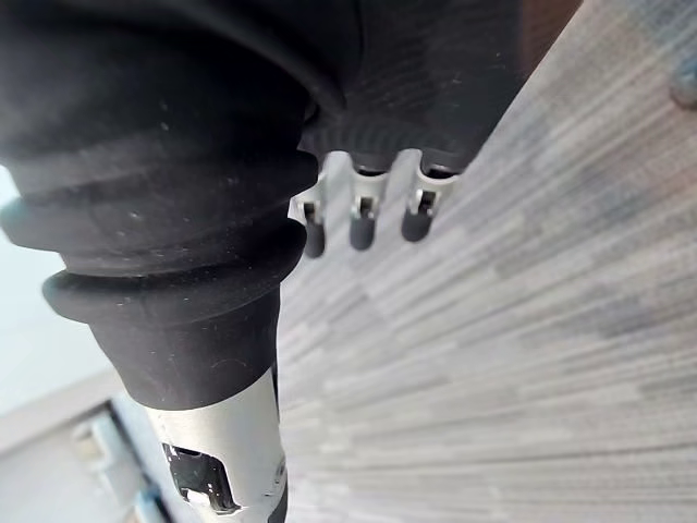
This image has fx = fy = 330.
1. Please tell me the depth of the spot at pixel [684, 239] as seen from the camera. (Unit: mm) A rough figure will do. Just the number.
458
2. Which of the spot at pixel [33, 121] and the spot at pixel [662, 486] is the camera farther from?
spot at pixel [662, 486]
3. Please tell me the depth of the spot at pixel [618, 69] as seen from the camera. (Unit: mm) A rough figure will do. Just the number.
472
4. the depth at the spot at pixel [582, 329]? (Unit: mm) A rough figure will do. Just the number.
588
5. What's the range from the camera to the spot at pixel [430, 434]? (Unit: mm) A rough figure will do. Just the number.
959
